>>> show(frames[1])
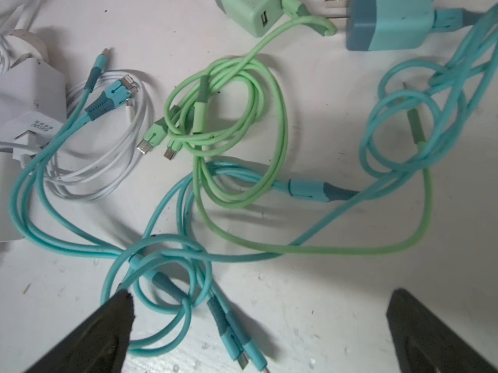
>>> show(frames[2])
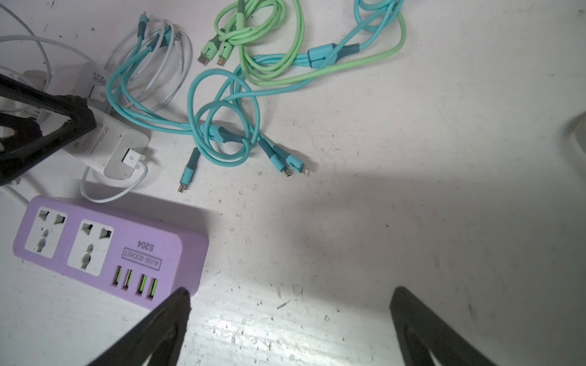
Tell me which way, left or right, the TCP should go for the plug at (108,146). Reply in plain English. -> Confirmed: left.
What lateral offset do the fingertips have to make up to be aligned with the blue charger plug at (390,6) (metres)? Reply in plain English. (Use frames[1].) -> Roughly 0.076 m right for the blue charger plug at (390,6).
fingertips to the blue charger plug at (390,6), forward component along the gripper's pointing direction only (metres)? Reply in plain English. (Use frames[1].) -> The blue charger plug at (390,6) is 0.108 m ahead.
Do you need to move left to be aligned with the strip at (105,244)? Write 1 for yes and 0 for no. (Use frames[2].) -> 1
